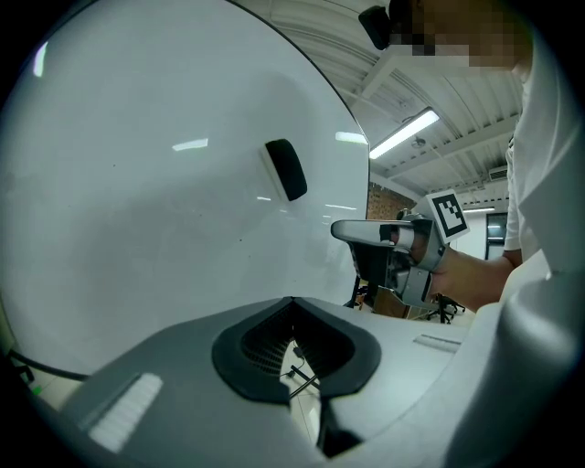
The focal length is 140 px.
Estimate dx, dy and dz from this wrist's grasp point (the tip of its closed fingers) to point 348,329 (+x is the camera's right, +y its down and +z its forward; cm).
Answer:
(1.9, -0.7, -5.4)

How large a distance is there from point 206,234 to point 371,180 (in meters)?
3.65

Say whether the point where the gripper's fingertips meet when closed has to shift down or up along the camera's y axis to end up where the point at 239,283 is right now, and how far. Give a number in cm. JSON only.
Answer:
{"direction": "down", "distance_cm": 3.4}

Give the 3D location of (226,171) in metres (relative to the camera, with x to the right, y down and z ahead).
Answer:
(-0.102, -0.095, 0.189)

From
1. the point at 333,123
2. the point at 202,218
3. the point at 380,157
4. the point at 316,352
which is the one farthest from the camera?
the point at 380,157

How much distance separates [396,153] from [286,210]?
339.5cm

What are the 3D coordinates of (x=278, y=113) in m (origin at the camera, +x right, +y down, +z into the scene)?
(-0.031, -0.257, 0.240)

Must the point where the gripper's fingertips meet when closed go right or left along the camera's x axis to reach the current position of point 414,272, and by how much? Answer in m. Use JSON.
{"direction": "right", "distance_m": 0.140}

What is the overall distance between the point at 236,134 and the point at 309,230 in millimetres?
259

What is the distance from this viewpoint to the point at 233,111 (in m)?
0.18

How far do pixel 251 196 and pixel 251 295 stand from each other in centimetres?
18.2

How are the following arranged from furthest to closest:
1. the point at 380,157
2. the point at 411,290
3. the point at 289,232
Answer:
the point at 380,157 → the point at 289,232 → the point at 411,290

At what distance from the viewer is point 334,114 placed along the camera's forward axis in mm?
397

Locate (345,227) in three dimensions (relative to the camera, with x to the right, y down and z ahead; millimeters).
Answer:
(64, -7, 163)

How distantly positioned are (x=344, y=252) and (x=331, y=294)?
16.8 cm

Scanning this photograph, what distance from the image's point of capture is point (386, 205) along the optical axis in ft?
9.98

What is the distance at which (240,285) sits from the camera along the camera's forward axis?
223 mm

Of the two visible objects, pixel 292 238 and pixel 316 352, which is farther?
pixel 292 238

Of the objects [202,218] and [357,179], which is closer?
[202,218]

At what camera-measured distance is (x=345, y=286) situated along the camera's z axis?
58.3 cm

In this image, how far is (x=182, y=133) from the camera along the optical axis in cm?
13.5

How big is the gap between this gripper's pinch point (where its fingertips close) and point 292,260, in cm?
20.0

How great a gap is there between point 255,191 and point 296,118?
0.735 feet

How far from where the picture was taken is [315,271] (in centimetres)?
38.4

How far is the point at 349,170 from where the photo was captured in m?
0.50

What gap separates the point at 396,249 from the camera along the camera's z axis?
14.6cm

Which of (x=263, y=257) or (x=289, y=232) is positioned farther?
(x=289, y=232)
